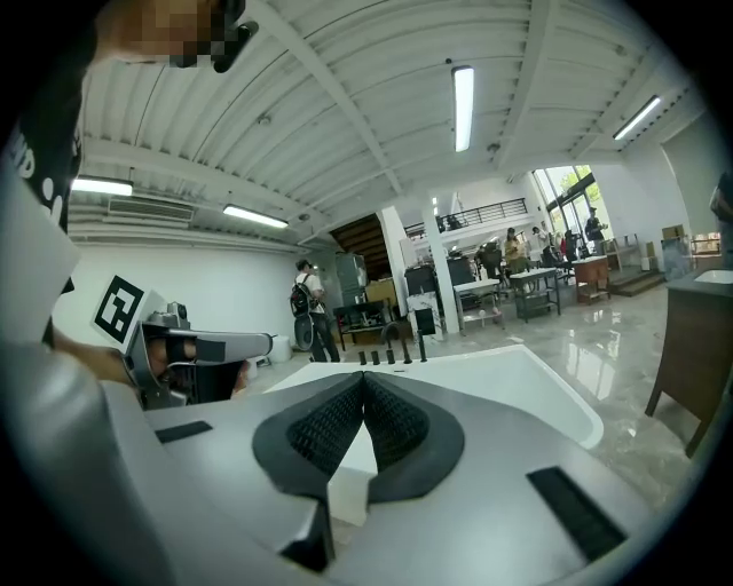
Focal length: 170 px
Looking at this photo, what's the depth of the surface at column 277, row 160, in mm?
1767 mm
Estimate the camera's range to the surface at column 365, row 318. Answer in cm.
335.2 cm
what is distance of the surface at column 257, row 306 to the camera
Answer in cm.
340.2 cm
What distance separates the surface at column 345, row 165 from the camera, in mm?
2207 mm
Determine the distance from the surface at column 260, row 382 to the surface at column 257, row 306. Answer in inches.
69.3 in
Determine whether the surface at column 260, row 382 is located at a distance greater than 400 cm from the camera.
no
